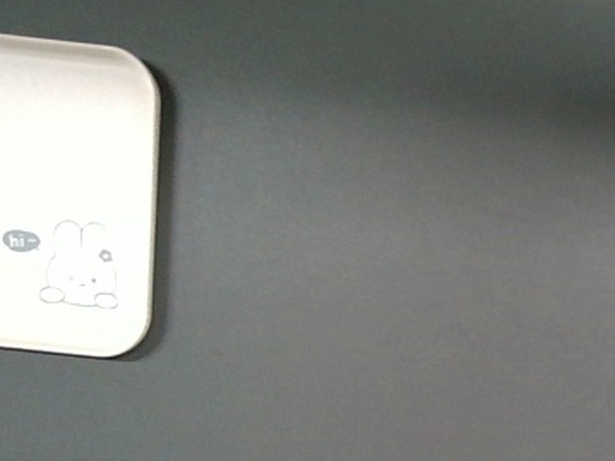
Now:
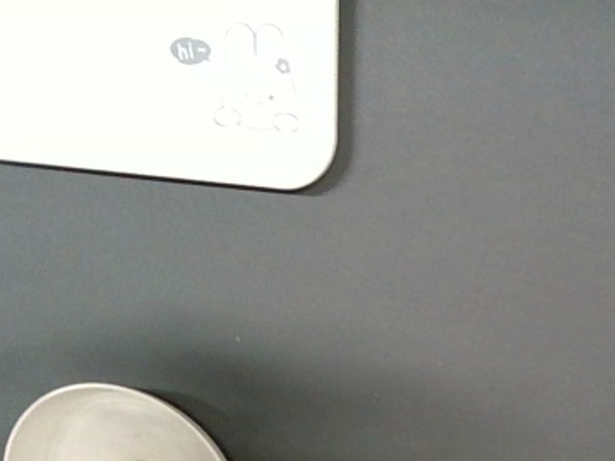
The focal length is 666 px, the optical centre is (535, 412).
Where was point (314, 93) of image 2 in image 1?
[132, 278]
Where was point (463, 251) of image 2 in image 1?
[262, 409]
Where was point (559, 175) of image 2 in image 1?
[343, 348]
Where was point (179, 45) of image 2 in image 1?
[11, 236]
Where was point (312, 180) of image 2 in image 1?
[129, 348]
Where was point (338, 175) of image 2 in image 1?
[153, 344]
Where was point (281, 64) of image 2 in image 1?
[104, 254]
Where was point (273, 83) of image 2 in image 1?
[96, 268]
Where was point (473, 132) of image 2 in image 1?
[270, 312]
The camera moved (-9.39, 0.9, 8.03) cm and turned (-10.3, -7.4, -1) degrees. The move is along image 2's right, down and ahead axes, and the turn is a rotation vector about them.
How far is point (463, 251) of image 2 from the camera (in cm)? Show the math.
In image 1: (262, 409)
Lens distortion: small
Corrected for the turn = (262, 409) rotated by (10.3, 7.4, 1) degrees = (355, 287)
Shift in x = 355 − 463 = -108 px
Pixels from centre = 355 − 535 = -180 px
Depth = (focal length × move right − pixels from centre × move ahead) / shift = (666 × (-9.39) − (-180) × 8.03) / (-108) = (-6253.74 − (-1445.4)) / (-108) = -4808.34 / (-108) = 44.5 cm
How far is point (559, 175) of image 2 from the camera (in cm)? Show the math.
In image 1: (343, 348)
Lens distortion: small
Corrected for the turn = (343, 348) rotated by (10.3, 7.4, 1) degrees = (431, 225)
Shift in x = 431 − 559 = -128 px
Pixels from centre = 431 − 535 = -104 px
Depth = (focal length × move right − pixels from centre × move ahead) / shift = (666 × (-9.39) − (-104) × 8.03) / (-128) = (-6253.74 − (-835.12)) / (-128) = -5418.62 / (-128) = 42.3 cm
